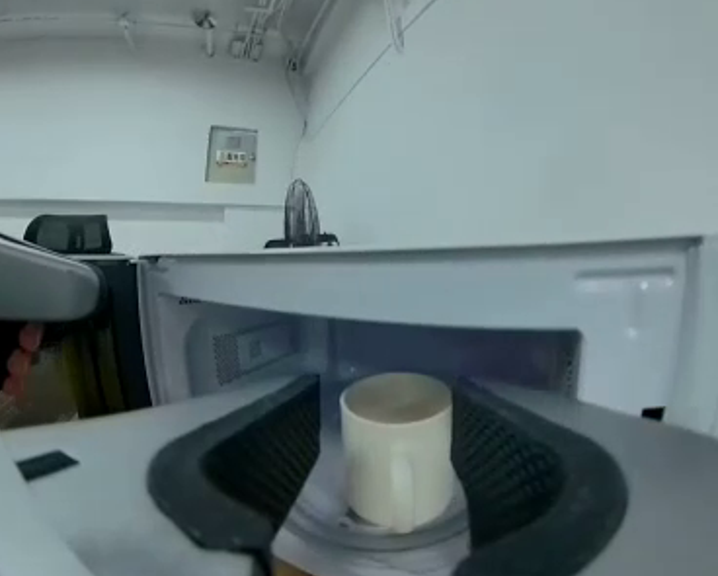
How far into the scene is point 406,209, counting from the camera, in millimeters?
Around 1237 millimeters
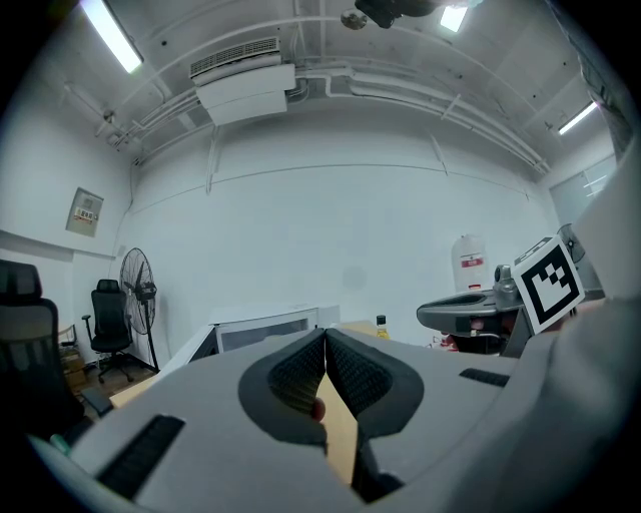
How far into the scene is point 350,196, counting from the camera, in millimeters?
Around 1263 millimeters
